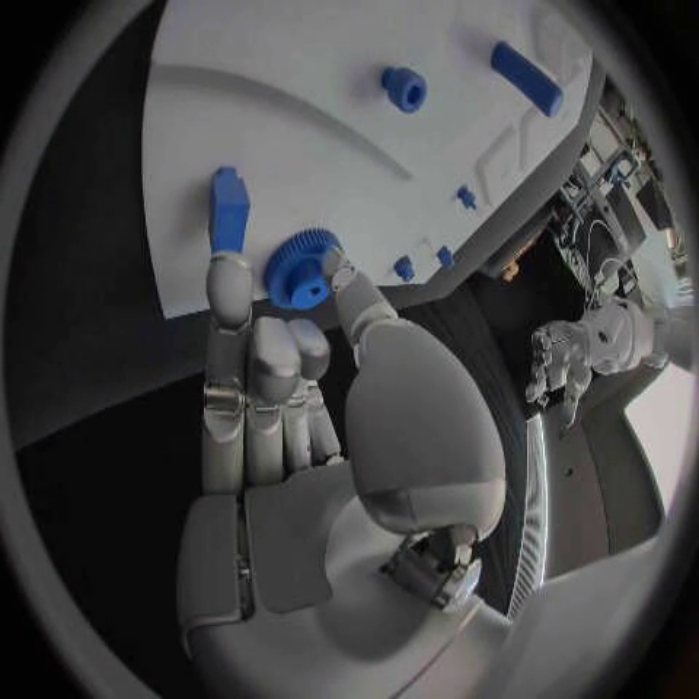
The surface at (510, 342) lies at roughly one hundred eighty-four centimetres from the camera.
The block @ (226, 208) sits five centimetres from the camera.
A string stretched from the surface at (457, 204) to the surface at (510, 342) would measure two hundred fifty-two centimetres.
From the look of it, the toothed gear @ (299, 268) is twelve centimetres from the camera.
The surface at (353, 252) appears at a camera distance of sixteen centimetres.
Measured in 3D, the distance from the block @ (226, 208) to the toothed gear @ (299, 268) is seven centimetres.
From where the picture was taken, the surface at (190, 220) is about six centimetres away.
In camera coordinates, the surface at (441, 312) has a depth of one hundred twenty-six centimetres.
